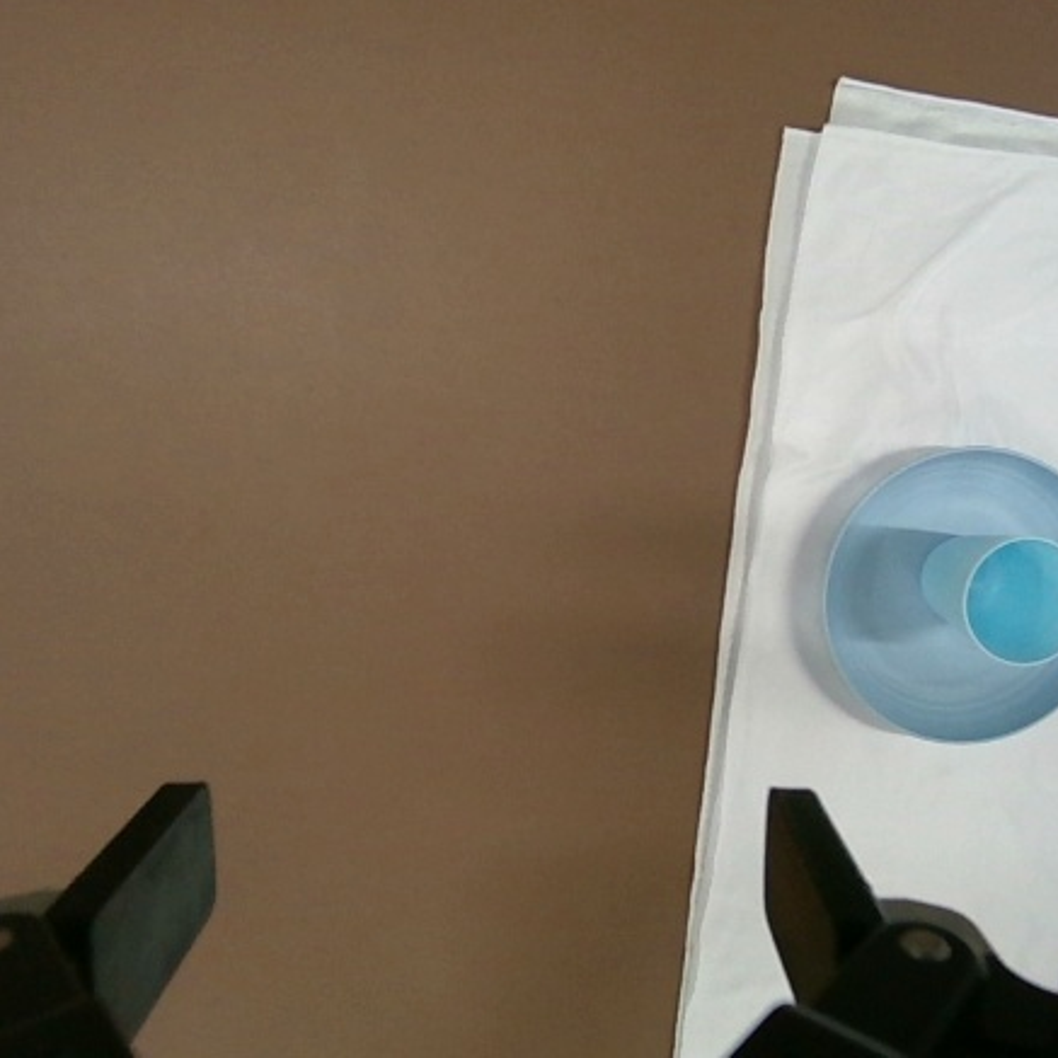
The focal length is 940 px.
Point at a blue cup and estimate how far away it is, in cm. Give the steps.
Position in the image: (1010, 591)
Endpoints: (1005, 538), (1005, 662)
Apparent size = 662 - 538 = 124 px
True size: about 7.8 cm
Distance from the camera = focal length * true size / apparent size = 940 * 7.8 / 124 = 59.1 cm
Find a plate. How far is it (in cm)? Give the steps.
Position in the image: (904, 659)
Endpoints: (969, 449), (969, 739)
Apparent size = 739 - 449 = 290 px
True size: about 19.5 cm
Distance from the camera = focal length * true size / apparent size = 940 * 19.5 / 290 = 63.2 cm
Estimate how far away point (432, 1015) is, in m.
0.652
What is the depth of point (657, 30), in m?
0.594
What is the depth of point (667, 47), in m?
0.596
